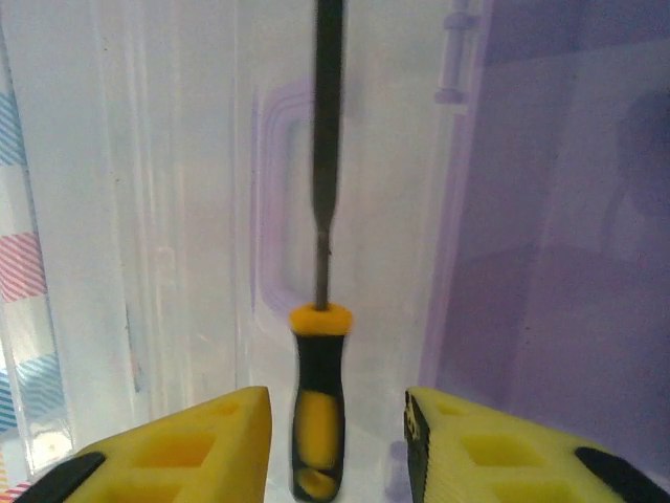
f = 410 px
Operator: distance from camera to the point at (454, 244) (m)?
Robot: Its depth is about 0.171 m.
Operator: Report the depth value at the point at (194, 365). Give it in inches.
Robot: The depth is 12.9 in.
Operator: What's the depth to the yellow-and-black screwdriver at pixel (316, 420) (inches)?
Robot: About 4.6 in from the camera.
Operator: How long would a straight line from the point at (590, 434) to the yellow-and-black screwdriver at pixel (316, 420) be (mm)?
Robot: 107 mm
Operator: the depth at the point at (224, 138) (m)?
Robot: The camera is 0.251 m from the point at (224, 138).
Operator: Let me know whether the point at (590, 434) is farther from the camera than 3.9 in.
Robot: yes
